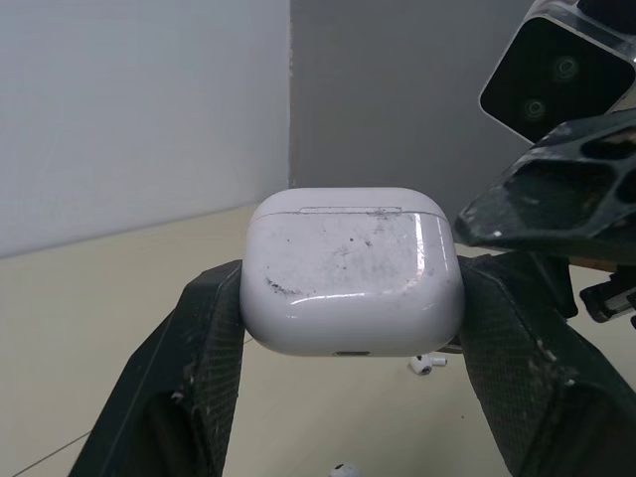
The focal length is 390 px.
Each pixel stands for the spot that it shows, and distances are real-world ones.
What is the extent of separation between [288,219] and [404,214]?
0.028 m

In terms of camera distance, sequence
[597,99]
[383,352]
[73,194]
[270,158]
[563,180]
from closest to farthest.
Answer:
[563,180]
[383,352]
[597,99]
[73,194]
[270,158]

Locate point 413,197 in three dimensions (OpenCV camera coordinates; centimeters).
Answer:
(2.5, -1.1, 10.0)

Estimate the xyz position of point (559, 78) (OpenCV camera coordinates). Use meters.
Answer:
(0.080, -0.053, 0.128)

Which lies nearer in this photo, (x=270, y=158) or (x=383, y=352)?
(x=383, y=352)

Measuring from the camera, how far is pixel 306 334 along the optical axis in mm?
82

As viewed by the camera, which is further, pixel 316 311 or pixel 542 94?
pixel 542 94

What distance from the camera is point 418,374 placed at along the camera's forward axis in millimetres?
299

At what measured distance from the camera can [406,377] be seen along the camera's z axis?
0.295 meters

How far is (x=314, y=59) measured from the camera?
79.9cm

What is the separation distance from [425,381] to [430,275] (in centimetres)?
23.6

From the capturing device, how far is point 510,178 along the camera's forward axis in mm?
69

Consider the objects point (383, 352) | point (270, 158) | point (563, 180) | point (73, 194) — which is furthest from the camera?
point (270, 158)

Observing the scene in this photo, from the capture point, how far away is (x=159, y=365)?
6.2cm

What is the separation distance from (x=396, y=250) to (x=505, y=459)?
4.5cm

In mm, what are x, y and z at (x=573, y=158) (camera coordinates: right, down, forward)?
(43, -13, 65)

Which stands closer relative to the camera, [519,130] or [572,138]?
[572,138]

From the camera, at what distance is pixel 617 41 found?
0.120m

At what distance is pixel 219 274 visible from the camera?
0.088 metres

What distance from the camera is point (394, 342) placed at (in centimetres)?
8.2

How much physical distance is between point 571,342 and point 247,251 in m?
0.066
